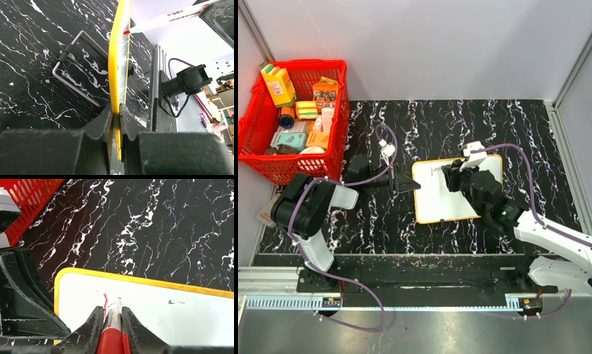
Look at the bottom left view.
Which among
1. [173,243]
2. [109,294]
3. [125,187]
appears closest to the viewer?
[109,294]

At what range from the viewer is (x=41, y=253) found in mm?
497

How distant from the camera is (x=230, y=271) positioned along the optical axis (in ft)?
1.249

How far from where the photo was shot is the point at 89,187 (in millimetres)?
612

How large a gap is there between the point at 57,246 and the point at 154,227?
0.227 meters

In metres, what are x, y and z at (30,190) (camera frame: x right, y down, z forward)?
(-0.209, -0.183, 0.527)

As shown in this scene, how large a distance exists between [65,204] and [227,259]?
0.423 metres

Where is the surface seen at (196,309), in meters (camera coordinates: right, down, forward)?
(0.076, 0.042, 0.200)

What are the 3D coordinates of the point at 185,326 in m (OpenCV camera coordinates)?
(0.068, 0.059, 0.204)

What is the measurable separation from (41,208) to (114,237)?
9.45 inches

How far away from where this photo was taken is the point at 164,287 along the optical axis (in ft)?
0.680

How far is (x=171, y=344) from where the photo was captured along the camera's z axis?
21.0 centimetres

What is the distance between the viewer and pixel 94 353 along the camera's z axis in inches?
2.82

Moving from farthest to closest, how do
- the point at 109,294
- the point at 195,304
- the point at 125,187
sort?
the point at 125,187
the point at 109,294
the point at 195,304

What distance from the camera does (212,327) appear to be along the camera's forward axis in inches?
7.78

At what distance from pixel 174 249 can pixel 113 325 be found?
349 mm

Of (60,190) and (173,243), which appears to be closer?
(173,243)

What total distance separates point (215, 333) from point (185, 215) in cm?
33.9

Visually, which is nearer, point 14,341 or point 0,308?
point 0,308

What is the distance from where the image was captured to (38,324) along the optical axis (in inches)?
9.46

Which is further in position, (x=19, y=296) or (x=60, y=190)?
(x=60, y=190)

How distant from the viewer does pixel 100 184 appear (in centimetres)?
60.9

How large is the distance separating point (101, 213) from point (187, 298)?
386 millimetres
